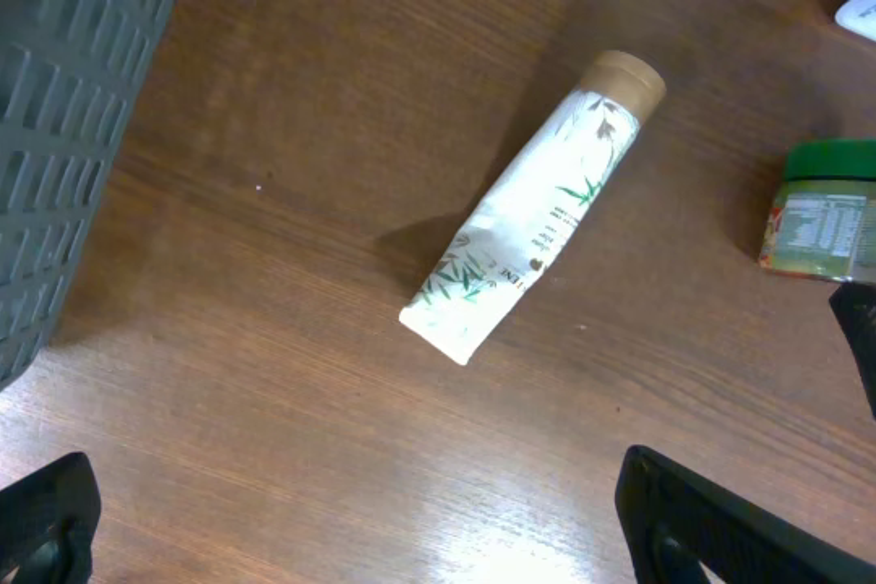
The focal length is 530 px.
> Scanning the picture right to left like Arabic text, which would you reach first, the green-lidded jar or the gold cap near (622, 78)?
the green-lidded jar
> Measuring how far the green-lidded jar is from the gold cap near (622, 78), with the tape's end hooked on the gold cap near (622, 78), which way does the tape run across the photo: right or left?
right
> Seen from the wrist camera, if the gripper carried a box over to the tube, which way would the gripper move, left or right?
right
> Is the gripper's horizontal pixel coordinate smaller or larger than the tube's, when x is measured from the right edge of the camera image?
larger
